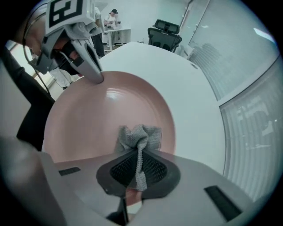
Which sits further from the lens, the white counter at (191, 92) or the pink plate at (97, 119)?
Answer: white counter
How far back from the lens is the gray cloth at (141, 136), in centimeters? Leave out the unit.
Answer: 10.9
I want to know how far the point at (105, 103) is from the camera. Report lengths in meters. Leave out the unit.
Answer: 0.130
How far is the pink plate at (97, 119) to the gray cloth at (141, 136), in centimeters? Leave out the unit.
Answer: 8.9
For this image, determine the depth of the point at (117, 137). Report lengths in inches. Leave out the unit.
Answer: 4.6
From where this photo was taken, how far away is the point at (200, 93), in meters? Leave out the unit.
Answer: 0.217
